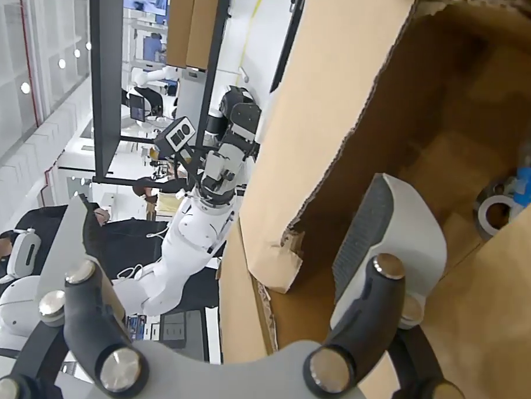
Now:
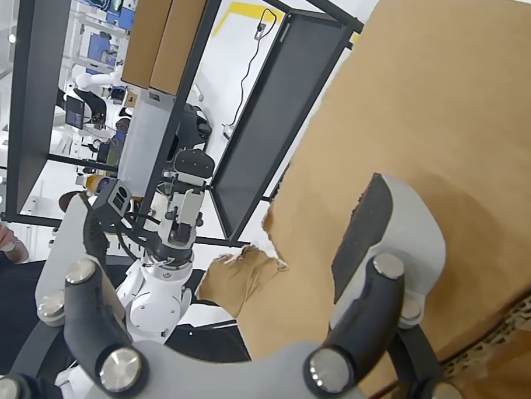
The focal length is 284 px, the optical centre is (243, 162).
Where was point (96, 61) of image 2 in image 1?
[151, 61]
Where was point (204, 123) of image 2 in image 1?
[248, 101]
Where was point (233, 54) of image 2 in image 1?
[268, 32]
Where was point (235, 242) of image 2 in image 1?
hidden
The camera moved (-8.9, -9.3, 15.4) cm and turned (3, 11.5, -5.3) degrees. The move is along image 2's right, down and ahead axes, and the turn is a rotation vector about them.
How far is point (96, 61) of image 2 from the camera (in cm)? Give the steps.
In image 1: (151, 61)
Lens distortion: small
Corrected for the turn = (151, 61) rotated by (-3, -11.5, 5.3) degrees = (95, 58)
Disparity in y = 58 − 61 = -3 px, too small to triangulate
Depth ≈ 368.0 cm
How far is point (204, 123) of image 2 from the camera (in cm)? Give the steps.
In image 1: (248, 101)
Lens distortion: small
Corrected for the turn = (248, 101) rotated by (-3, -11.5, 5.3) degrees = (196, 114)
Disparity in y = 114 − 123 = -9 px, too small to triangulate
Depth ≈ 212.0 cm
